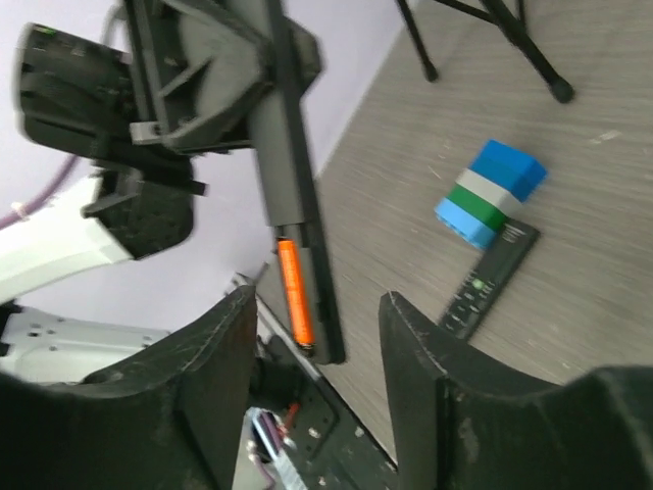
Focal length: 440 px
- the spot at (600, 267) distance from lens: 36.7 centimetres
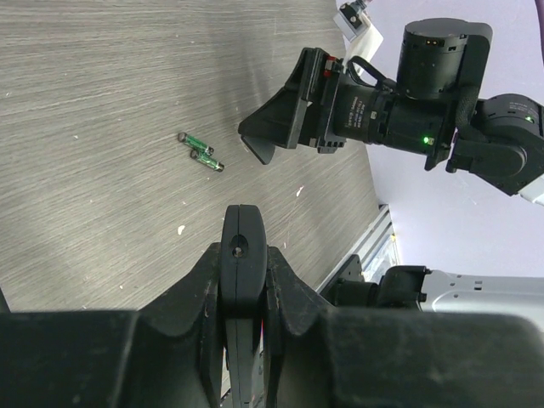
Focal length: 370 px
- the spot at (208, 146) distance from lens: 39.4 centimetres
